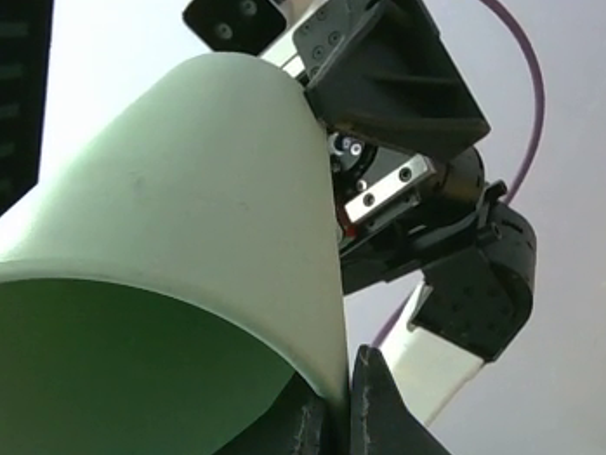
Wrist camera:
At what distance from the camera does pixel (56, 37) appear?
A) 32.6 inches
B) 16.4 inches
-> A
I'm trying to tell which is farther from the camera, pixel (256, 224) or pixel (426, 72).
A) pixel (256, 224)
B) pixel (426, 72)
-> B
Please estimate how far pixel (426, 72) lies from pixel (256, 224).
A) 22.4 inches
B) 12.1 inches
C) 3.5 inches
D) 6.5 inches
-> D
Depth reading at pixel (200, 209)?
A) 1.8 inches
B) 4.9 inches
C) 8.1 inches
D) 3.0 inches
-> B
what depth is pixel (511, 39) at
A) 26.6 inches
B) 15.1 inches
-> A
